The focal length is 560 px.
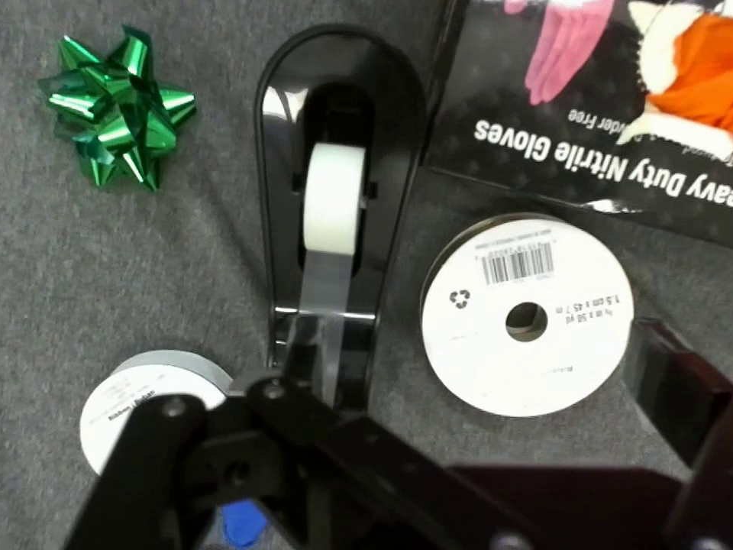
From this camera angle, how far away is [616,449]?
0.304 m

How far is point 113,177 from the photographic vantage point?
0.253m

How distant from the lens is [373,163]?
20.8 cm

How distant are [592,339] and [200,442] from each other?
21.4cm

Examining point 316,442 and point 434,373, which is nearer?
point 316,442

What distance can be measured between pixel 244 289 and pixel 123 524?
0.208 m

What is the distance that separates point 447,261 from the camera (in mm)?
257

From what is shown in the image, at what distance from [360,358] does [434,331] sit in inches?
1.91

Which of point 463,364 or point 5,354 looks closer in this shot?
point 463,364

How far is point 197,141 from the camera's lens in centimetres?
26.5

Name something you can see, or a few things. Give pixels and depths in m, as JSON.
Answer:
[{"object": "white ribbon spool", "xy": [474, 360], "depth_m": 0.272}, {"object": "black tape dispenser", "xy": [387, 192], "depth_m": 0.214}]

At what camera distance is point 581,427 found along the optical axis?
30.1 centimetres

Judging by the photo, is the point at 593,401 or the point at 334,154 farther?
the point at 593,401

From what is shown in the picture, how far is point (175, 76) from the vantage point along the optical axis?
25.7 centimetres

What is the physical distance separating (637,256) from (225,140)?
20.8cm

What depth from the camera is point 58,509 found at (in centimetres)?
31.8

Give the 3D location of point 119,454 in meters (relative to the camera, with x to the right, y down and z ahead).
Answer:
(-0.041, 0.030, 0.094)

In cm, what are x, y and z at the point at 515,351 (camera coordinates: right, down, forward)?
(7.2, 3.7, 27.0)
